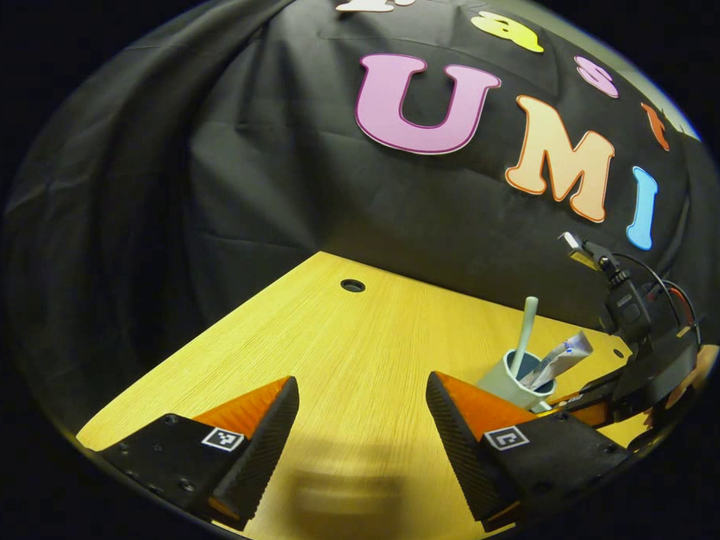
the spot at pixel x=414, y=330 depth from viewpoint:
424 millimetres
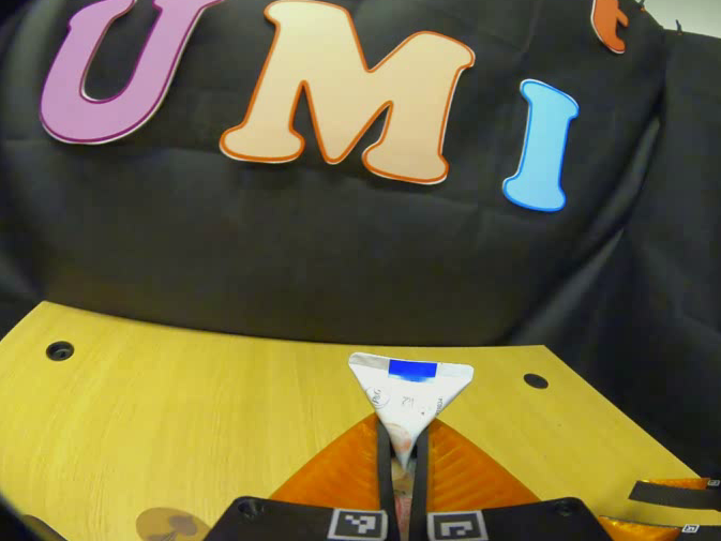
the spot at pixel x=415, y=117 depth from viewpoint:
468 millimetres
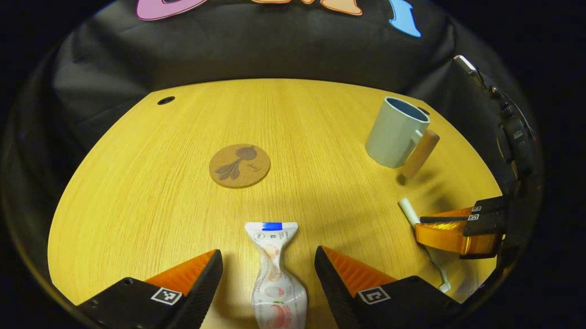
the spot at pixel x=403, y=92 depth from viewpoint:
515 millimetres
